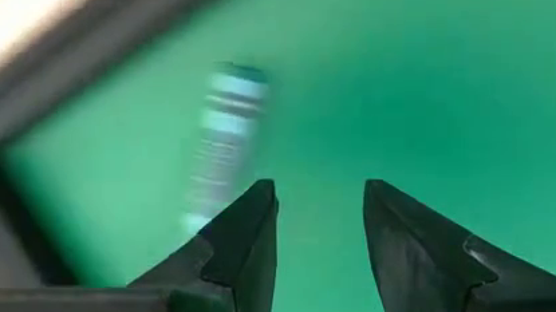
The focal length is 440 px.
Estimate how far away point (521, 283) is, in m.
0.058
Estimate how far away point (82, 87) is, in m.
0.150
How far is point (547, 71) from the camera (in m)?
0.118
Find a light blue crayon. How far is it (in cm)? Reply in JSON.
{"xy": [228, 135], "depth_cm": 14.5}
